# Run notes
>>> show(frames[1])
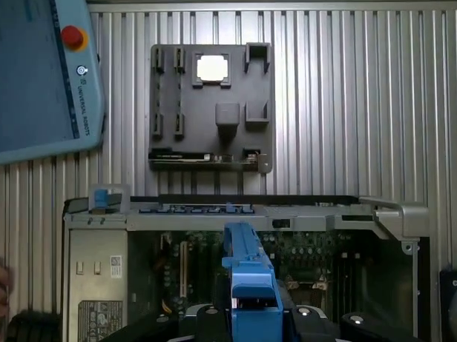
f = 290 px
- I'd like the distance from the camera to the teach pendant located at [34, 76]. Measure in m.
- Maybe 0.465 metres.
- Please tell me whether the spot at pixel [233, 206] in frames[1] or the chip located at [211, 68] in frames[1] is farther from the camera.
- I think the chip located at [211, 68] in frames[1].
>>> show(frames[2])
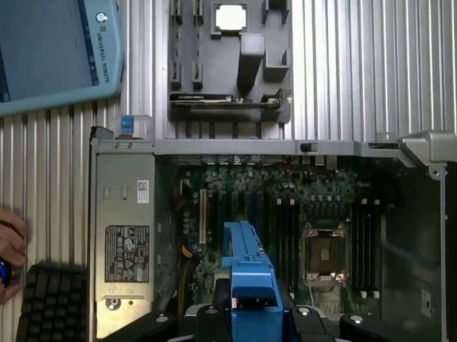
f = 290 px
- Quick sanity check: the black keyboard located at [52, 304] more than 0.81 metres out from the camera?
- nope
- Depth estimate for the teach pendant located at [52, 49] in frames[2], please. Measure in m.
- The camera is 0.467 metres from the teach pendant located at [52, 49] in frames[2].
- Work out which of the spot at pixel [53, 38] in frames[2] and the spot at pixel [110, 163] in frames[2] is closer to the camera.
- Should be the spot at pixel [110, 163] in frames[2].
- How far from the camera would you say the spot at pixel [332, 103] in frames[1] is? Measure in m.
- Looks like 0.501 metres.
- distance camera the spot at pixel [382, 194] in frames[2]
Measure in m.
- Looks like 0.457 metres.
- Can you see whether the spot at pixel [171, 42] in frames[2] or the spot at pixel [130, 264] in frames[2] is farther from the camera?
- The spot at pixel [171, 42] in frames[2], I'd say.
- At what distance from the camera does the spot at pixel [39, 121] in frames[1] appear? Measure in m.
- It's roughly 0.465 metres from the lens.
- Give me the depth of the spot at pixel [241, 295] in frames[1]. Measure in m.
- 0.103 metres or so.
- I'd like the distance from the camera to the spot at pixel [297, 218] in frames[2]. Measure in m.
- The camera is 0.471 metres from the spot at pixel [297, 218] in frames[2].
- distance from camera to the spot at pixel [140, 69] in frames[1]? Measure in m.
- Around 0.499 metres.
